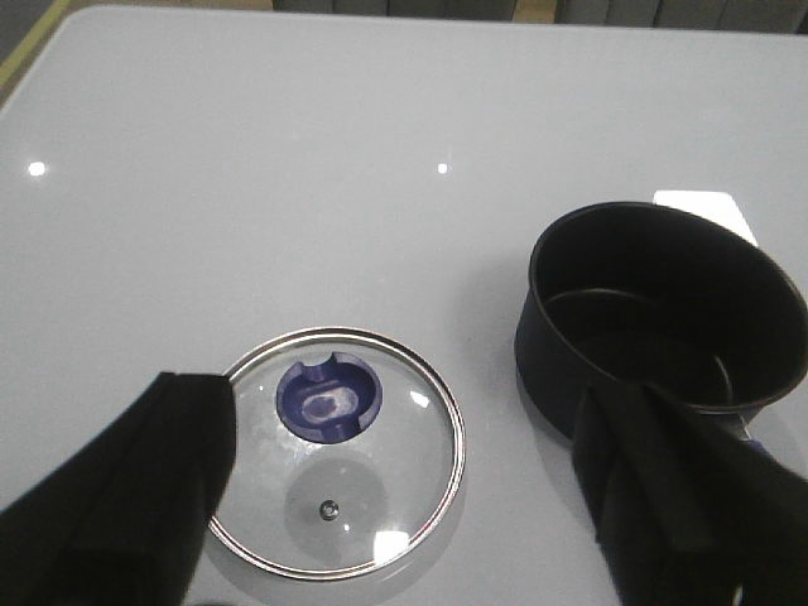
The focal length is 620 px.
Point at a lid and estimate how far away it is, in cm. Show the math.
Pixel: (346, 474)
Endpoints: (327, 580), (355, 329)
Size in pixels = √((355 − 327)² + (580 − 329)²) = 253 px
Actual size ≈ 17.1 cm
Distance from the camera = focal length × actual size ÷ size in pixels = 620 × 17.1 ÷ 253 = 41.9 cm
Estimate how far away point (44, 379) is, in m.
0.418
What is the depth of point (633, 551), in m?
0.085
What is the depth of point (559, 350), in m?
0.361
